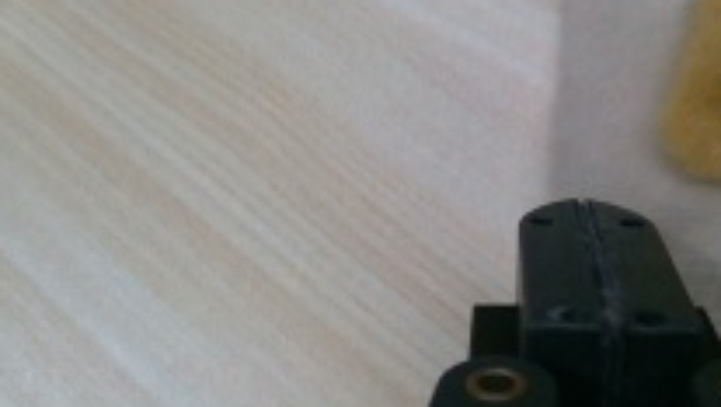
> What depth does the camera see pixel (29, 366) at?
14.6 centimeters
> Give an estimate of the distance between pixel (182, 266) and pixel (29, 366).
3.1 centimeters
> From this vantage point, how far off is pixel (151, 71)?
16.1 centimeters
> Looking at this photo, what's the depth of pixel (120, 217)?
15.2 centimeters
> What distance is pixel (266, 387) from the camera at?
13.2 centimeters
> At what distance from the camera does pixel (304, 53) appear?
15.4 centimeters
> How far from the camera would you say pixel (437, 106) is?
14.2 centimeters
